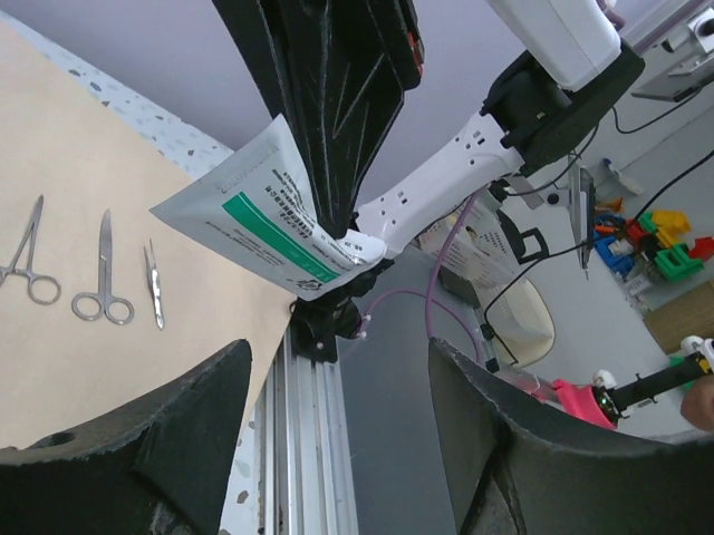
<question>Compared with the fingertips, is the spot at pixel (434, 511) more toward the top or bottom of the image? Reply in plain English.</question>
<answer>The spot at pixel (434, 511) is nearer the bottom of the image than the fingertips.</answer>
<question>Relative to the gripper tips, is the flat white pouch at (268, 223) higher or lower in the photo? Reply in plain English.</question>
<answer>The flat white pouch at (268, 223) is higher in the photo.</answer>
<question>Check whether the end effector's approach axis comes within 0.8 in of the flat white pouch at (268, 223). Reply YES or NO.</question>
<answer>NO</answer>
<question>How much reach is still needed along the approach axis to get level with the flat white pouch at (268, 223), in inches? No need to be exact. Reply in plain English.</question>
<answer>The remaining forward travel before the fingers are even with the flat white pouch at (268, 223) is 1 in.</answer>
